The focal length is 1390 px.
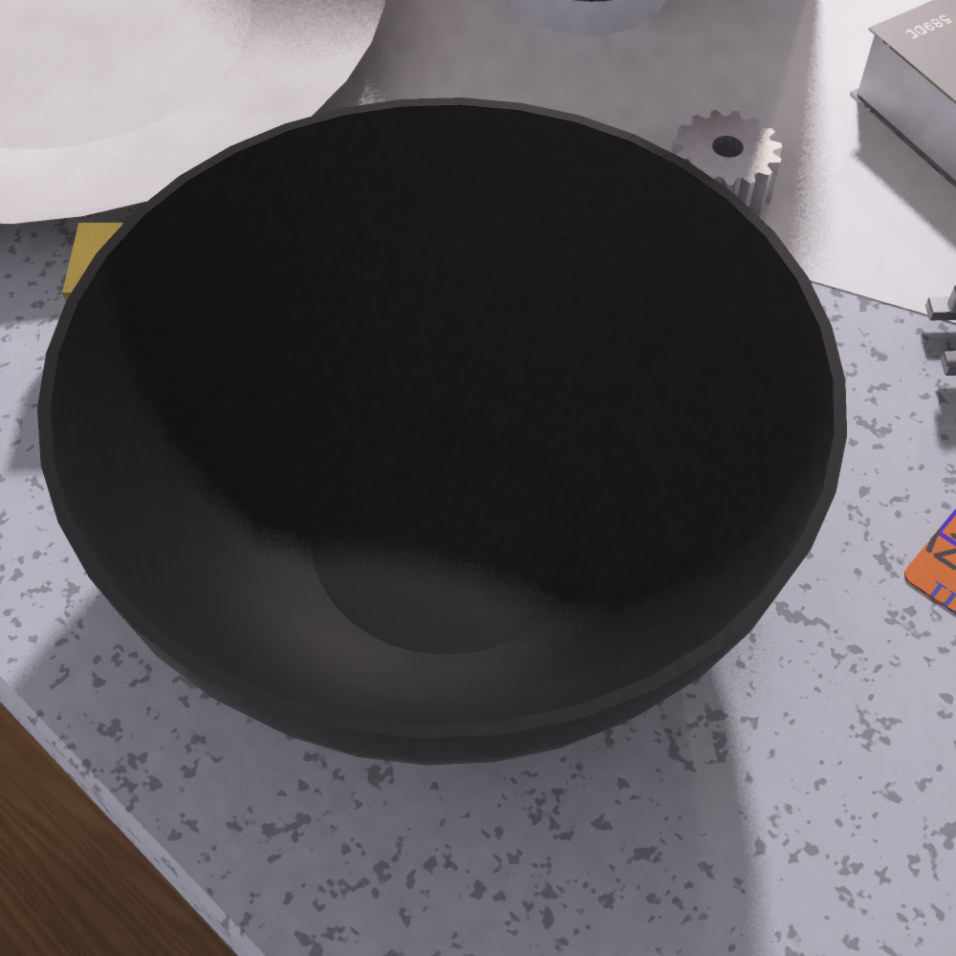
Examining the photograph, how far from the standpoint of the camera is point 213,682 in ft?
0.93

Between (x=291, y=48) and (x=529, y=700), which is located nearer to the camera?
(x=529, y=700)

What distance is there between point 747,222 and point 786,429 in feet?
0.18

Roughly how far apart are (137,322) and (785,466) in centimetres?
17.2

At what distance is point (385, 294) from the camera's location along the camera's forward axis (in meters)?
0.41

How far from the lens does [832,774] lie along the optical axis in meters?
0.36

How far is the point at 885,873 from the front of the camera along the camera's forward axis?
34.3 centimetres

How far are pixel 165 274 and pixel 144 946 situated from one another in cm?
92.8

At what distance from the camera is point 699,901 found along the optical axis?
1.111ft

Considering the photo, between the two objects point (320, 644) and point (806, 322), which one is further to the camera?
point (320, 644)

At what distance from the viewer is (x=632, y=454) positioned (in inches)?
15.70

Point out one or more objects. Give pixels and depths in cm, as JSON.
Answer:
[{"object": "gear", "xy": [732, 155], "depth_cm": 47.0}]

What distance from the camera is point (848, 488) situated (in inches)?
16.03

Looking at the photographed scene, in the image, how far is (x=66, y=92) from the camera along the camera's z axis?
49.5cm

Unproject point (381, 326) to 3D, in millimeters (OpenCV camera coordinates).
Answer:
(-29, -45, 415)

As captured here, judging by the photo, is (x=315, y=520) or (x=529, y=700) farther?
(x=315, y=520)

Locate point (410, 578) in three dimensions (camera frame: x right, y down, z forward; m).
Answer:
(-0.019, 0.028, 0.384)

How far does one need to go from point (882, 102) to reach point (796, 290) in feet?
0.59
